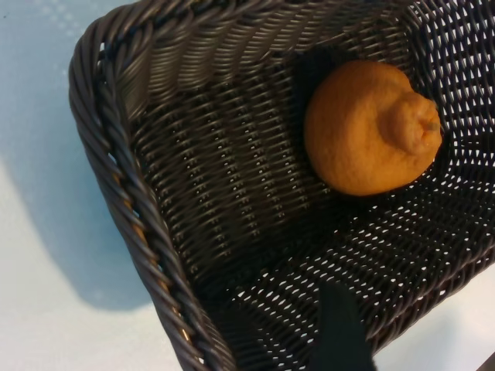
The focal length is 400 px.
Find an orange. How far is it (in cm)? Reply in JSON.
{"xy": [373, 138], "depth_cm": 17.6}
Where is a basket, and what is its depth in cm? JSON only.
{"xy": [189, 90], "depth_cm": 17.2}
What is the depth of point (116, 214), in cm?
11.9
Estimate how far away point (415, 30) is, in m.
0.21
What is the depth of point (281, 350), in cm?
16.1
